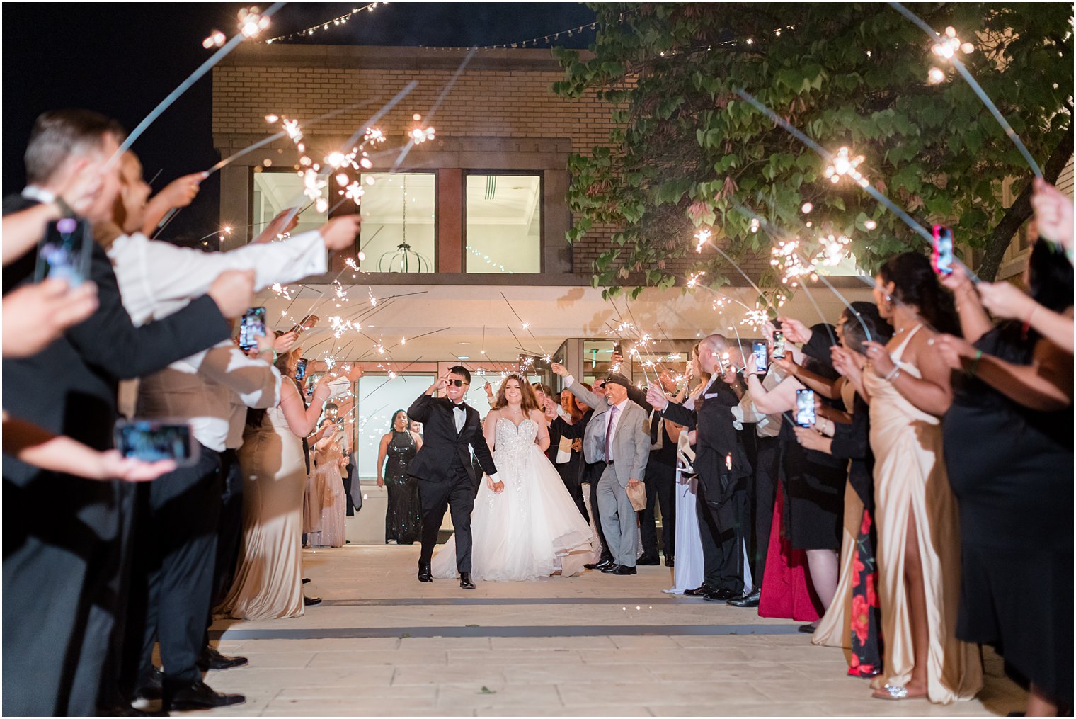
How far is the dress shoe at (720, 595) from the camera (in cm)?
730.9
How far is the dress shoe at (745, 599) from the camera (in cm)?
703.9
